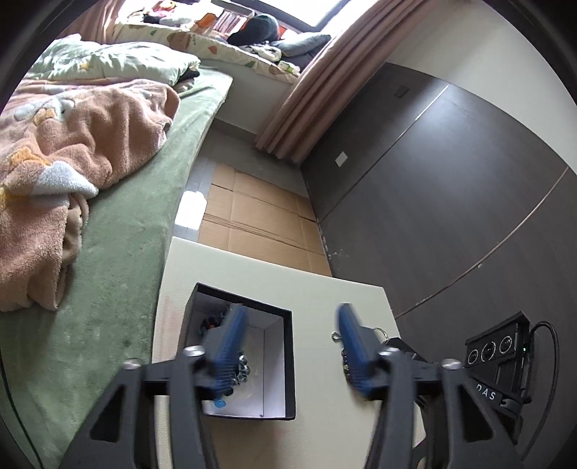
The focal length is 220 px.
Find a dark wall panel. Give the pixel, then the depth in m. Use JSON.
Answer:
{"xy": [451, 198], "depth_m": 0.664}

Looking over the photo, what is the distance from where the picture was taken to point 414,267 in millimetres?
754

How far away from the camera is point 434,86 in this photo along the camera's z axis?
2.433 ft

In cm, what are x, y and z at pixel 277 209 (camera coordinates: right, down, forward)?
(-7.2, -23.4, 124.2)

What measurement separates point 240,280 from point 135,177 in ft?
0.77

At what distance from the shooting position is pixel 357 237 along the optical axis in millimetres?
1058

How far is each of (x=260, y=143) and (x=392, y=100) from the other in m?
0.95

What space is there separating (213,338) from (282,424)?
0.19 metres

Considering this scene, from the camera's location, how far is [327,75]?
3.544 ft

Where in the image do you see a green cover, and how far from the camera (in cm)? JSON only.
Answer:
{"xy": [119, 253], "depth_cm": 20.3}

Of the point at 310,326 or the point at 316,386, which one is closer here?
the point at 316,386

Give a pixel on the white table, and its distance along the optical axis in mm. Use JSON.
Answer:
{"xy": [317, 292], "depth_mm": 356}

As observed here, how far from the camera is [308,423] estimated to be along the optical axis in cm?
20.8

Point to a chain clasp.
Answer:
(335,336)

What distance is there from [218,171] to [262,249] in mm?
554

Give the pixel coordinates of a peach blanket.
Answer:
(72, 144)

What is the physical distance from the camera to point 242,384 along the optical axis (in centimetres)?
20.3

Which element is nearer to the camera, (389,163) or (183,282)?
(183,282)

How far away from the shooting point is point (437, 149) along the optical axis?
2.416 ft

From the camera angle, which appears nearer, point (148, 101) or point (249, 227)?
point (148, 101)

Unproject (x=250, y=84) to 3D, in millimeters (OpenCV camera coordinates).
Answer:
(-271, -1139, 1194)

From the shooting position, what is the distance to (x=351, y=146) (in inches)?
49.44
